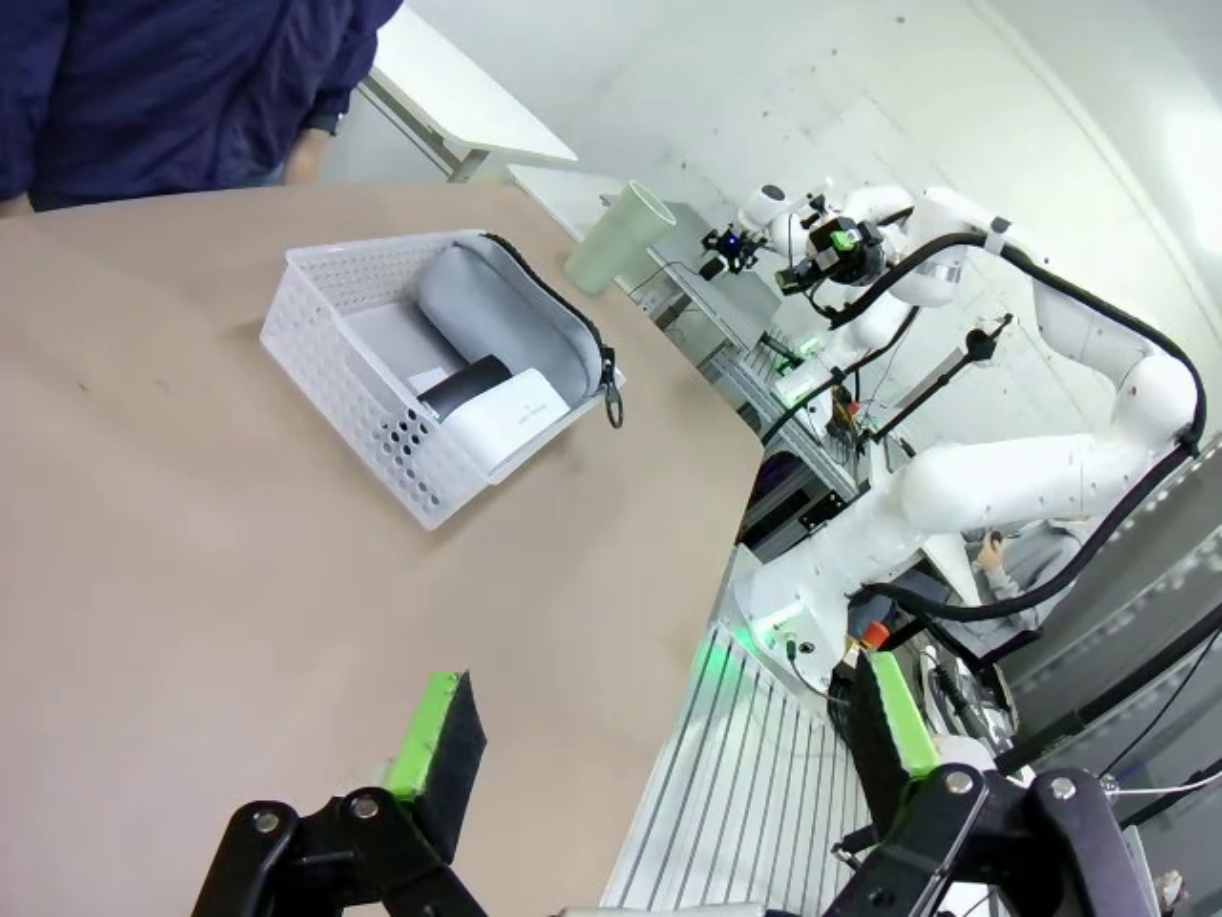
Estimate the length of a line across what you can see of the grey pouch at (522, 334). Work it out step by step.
True span ≈ 25.1 cm
Edges: (438, 254), (618, 425)
Apparent span = √((618 - 438)² + (425 - 254)²) = 248 px
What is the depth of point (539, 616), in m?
0.49
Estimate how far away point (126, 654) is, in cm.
26.5
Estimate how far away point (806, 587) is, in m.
0.92
